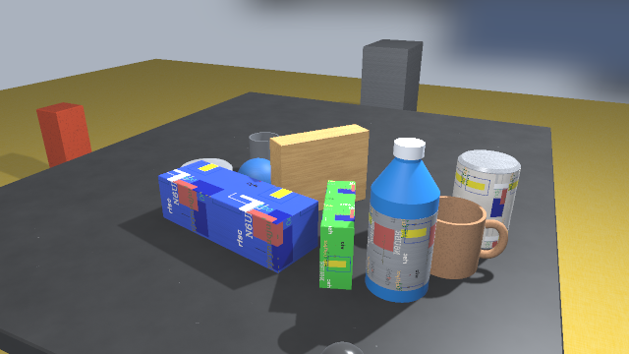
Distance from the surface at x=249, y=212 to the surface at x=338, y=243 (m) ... 0.115
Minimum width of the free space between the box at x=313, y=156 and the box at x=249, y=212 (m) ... 0.024
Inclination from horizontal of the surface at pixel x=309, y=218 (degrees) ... 90
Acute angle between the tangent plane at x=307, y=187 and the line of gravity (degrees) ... 0
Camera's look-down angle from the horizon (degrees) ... 23
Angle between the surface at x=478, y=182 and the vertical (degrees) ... 0
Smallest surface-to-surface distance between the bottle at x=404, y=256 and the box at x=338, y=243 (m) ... 0.015
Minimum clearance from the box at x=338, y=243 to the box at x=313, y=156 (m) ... 0.062
